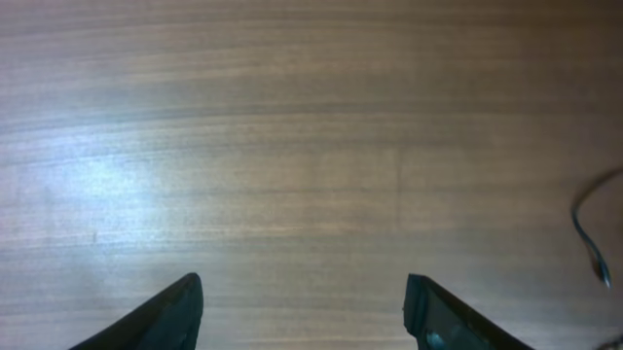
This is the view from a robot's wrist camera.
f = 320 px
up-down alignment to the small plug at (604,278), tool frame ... down by 19 cm
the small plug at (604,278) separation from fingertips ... 44 cm
